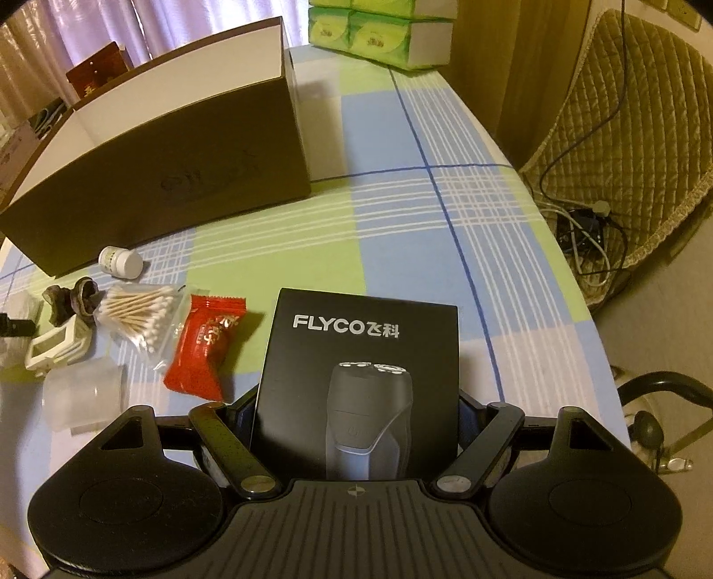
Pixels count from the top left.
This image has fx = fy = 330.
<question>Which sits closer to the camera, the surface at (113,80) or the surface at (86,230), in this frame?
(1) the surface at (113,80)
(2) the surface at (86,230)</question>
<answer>(2)</answer>
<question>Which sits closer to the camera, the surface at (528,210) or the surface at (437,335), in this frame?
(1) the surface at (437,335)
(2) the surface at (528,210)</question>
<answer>(1)</answer>
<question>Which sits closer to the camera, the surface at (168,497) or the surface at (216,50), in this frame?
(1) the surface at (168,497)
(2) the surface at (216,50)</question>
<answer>(1)</answer>
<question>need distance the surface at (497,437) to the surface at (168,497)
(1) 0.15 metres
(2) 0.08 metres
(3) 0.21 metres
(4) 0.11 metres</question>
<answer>(2)</answer>
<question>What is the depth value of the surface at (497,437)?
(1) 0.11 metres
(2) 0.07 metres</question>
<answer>(2)</answer>
